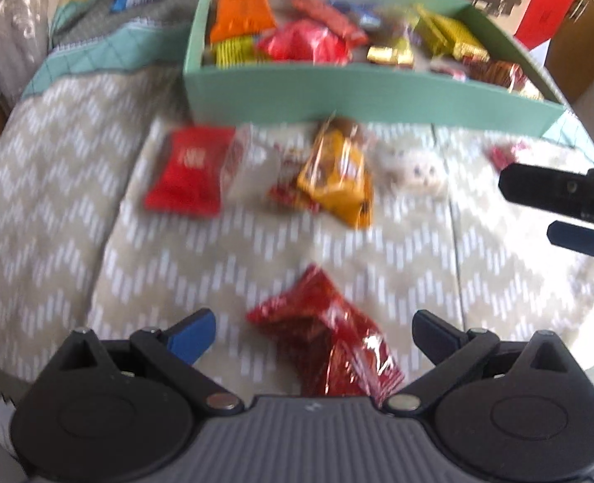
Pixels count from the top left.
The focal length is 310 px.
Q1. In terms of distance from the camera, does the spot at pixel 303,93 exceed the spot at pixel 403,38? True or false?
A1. False.

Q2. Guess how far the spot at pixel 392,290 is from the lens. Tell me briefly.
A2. Roughly 18.7 cm.

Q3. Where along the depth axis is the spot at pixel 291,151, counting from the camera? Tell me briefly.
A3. Roughly 21.9 cm.

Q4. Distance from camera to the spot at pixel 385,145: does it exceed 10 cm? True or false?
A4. True.

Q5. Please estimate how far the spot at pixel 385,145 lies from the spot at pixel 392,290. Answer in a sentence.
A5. I'd say 11.7 cm.

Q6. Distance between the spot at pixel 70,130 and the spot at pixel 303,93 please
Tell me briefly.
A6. Estimated: 20.8 cm.

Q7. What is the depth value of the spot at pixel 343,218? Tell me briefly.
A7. Estimated at 19.9 cm.

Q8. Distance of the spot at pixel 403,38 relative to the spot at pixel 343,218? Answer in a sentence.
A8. It comes to 21.3 cm.

